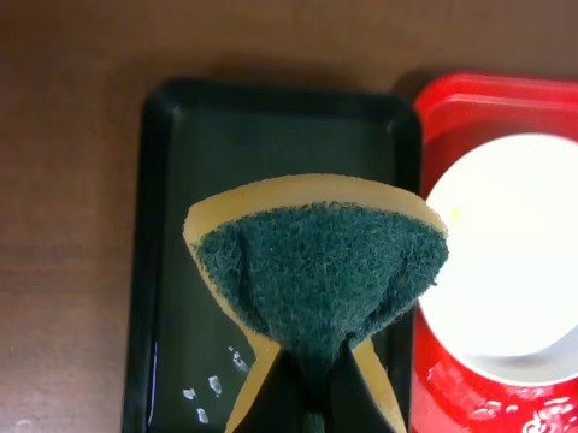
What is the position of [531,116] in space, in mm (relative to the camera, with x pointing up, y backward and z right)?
(82, -302, 198)

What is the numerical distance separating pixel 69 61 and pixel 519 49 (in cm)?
35.6

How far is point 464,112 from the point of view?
0.302 meters

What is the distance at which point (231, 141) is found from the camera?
29.8cm

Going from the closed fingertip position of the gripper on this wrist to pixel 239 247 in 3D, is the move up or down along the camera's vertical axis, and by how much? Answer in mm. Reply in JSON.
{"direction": "up", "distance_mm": 27}

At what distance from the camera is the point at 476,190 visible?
0.297 m

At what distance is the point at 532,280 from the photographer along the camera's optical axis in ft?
0.972

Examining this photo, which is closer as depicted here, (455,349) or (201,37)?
(455,349)

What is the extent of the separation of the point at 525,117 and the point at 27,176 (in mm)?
387

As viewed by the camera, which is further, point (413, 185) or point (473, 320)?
point (473, 320)

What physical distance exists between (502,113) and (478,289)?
0.469 ft

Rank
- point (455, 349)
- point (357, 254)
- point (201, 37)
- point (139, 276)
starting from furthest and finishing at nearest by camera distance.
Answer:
point (201, 37), point (455, 349), point (139, 276), point (357, 254)

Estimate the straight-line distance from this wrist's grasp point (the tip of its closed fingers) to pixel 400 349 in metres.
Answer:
0.206

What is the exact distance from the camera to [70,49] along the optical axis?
1.001 feet

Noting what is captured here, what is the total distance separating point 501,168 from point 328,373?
0.912 ft

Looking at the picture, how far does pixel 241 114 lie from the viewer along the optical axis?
0.982ft

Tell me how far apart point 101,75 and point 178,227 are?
0.427 ft

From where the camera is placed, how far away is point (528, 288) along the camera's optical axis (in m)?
0.296

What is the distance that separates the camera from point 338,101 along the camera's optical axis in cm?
27.7

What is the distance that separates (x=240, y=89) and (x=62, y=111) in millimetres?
139

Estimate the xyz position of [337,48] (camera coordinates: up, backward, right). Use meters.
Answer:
(0.133, -0.307, 0.039)

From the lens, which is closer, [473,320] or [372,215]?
[372,215]

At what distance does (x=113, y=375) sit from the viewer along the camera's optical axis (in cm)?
29.4

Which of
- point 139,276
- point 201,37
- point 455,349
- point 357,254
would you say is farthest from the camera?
point 201,37

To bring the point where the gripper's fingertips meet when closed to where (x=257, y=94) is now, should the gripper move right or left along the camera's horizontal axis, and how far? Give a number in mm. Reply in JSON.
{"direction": "left", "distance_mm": 28}

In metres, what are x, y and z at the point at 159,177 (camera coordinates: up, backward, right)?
(0.028, -0.286, -0.092)

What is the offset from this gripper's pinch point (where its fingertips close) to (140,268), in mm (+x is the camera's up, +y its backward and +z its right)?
(-1, -170, -104)
